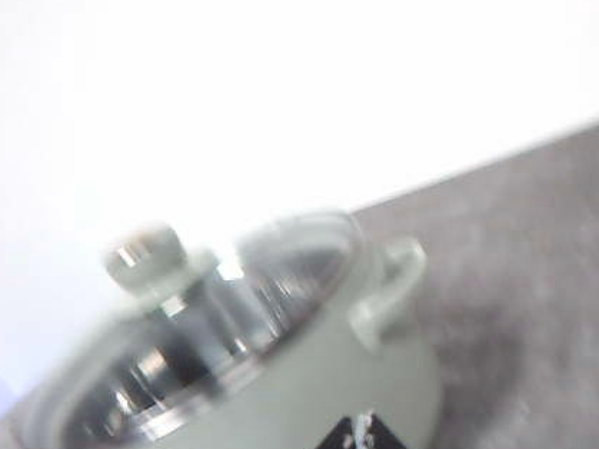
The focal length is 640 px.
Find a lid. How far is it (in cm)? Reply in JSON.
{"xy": [143, 389], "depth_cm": 48.0}
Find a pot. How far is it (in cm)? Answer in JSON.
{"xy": [195, 402], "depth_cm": 30.0}
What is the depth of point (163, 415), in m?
0.30
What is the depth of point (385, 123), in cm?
83.6
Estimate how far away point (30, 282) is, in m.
1.26
